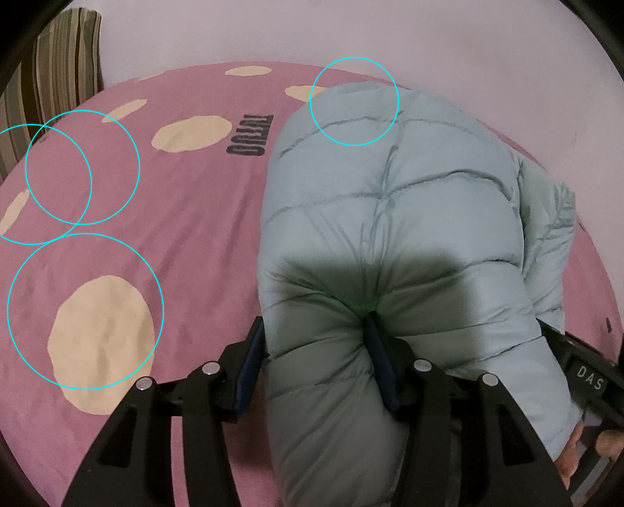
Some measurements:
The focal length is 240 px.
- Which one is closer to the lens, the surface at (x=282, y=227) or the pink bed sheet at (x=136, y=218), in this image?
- the surface at (x=282, y=227)
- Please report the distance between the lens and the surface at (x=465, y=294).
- 3.9 in
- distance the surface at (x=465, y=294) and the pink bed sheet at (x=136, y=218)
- 9.7 in
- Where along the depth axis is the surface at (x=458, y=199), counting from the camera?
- 4.4 in
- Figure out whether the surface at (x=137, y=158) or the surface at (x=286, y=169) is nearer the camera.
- the surface at (x=286, y=169)
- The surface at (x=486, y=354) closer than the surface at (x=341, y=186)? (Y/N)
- Y
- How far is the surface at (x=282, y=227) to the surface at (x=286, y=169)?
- 1.6 in
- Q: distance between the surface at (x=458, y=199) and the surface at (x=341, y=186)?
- 2.6 in
